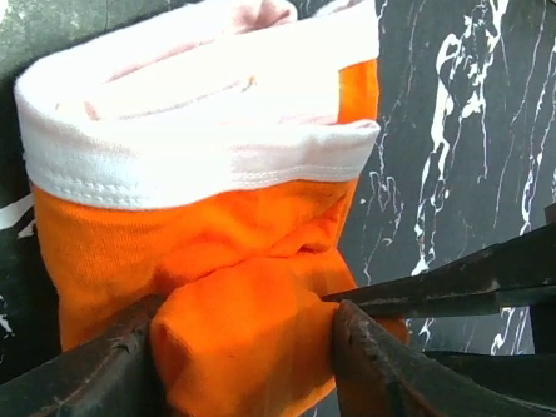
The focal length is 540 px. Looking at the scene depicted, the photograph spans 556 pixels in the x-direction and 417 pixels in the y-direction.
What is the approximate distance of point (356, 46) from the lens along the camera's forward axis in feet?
0.520

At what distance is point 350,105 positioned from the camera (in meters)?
0.161

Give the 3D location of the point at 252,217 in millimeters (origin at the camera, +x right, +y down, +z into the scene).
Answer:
(-7, 2, 143)

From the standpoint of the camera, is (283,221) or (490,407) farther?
(283,221)

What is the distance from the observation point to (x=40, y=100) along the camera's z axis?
0.106 meters

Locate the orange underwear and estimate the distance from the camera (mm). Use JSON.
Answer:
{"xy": [198, 229], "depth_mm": 130}

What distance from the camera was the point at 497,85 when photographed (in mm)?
292

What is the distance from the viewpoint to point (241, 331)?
0.119 metres

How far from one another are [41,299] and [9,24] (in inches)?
2.48

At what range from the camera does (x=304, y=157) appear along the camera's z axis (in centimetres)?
14.1

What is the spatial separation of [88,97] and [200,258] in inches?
1.80

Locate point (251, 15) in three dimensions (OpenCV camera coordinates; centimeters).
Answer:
(-0.7, -5.0, 14.5)

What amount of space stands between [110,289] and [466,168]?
0.709 feet

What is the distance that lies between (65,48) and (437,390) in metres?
0.106

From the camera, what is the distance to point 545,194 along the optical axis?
383 mm

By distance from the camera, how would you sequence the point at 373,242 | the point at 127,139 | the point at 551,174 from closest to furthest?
the point at 127,139
the point at 373,242
the point at 551,174

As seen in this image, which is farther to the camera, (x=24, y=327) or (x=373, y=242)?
(x=373, y=242)

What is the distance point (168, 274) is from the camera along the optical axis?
0.128 m
